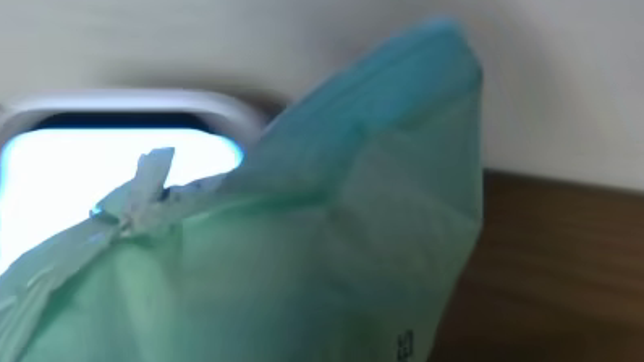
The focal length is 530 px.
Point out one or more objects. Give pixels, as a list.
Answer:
- scanner window (76, 176)

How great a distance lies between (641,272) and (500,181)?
0.072m

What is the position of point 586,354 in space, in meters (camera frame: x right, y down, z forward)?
(0.109, 0.072, 0.219)

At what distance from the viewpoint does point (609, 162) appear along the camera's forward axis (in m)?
0.239

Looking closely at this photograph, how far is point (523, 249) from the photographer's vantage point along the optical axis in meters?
0.241

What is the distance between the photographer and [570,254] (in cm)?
24.2

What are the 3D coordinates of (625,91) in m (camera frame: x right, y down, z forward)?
(0.113, -0.033, 0.208)

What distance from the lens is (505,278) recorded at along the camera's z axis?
233 mm

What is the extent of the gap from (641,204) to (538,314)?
0.080m

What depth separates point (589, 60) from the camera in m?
0.199

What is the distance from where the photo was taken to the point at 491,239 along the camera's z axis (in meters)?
0.242

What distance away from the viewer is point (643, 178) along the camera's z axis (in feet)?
0.806

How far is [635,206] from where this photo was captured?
0.257 meters
